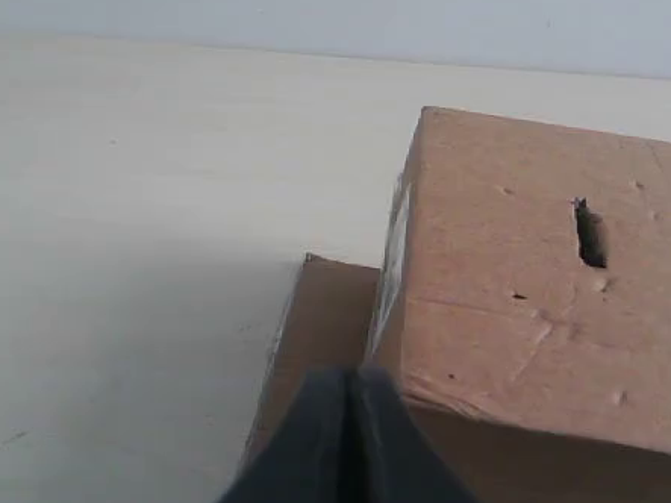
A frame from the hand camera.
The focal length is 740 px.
closer one (the box at (576, 317), the spot at pixel (588, 215)):
The box at (576, 317)
nearest pick (the spot at pixel (40, 96), the spot at pixel (187, 296)):
The spot at pixel (187, 296)
which farther the spot at pixel (421, 174) or the spot at pixel (373, 206):
The spot at pixel (373, 206)
